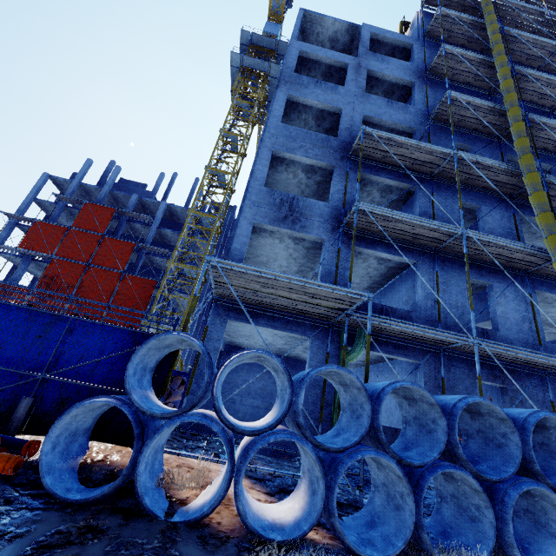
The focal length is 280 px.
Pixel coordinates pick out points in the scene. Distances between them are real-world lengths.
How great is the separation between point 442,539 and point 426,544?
900mm

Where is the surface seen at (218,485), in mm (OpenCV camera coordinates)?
(-849, 2957, 3967)

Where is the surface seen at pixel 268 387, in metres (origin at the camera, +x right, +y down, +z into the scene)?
(-0.53, 6.32, 16.12)

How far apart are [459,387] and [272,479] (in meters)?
7.43

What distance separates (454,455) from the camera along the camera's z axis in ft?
14.1

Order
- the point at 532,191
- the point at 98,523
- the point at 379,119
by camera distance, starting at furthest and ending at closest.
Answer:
the point at 379,119 > the point at 532,191 > the point at 98,523

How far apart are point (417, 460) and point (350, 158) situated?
38.9ft

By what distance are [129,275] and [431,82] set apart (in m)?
32.2

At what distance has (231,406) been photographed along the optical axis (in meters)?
8.27

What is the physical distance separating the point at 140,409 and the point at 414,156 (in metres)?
13.6

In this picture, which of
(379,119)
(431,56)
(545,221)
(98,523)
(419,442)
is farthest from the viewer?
(431,56)

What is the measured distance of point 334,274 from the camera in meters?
10.5

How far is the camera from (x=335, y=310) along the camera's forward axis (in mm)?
8234

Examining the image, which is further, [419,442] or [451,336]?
[451,336]

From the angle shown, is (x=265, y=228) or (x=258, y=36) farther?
(x=258, y=36)

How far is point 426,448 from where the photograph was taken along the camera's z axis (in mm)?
4457

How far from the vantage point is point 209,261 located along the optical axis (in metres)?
6.43

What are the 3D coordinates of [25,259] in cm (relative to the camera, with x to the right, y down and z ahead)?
(-2962, -219, 3262)

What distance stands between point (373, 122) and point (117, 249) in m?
30.3

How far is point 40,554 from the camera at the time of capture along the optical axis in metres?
2.57

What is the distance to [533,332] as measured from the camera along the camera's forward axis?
35.4 ft

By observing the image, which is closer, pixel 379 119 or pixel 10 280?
pixel 379 119

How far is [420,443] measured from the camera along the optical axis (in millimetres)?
4672
